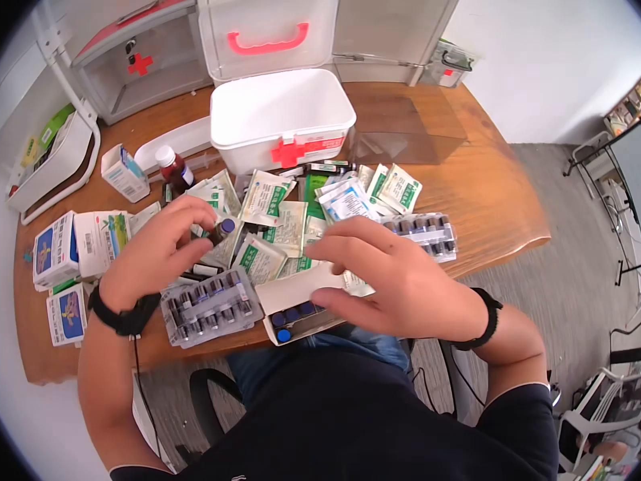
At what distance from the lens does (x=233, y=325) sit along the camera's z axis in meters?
0.304

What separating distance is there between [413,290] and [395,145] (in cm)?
35.9

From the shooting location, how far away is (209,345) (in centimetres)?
31.9

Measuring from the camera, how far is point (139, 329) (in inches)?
9.20

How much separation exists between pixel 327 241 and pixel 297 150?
0.224 meters

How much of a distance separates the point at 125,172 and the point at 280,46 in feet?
1.107

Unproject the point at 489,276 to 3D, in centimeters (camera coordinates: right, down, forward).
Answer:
(92.8, 20.2, 111.1)

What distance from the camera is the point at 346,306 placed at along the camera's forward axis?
0.595ft

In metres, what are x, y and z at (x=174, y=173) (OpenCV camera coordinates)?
(-0.231, -0.105, 0.328)

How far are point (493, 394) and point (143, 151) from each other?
705 millimetres

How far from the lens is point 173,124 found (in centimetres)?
40.3

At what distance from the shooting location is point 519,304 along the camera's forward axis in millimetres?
1029

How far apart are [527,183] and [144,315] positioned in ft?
2.796

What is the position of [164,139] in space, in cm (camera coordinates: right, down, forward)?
(-30.2, -19.3, 37.5)

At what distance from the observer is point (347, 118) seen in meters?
0.323

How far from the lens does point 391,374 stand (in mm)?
376

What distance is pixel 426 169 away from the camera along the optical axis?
44.5 centimetres
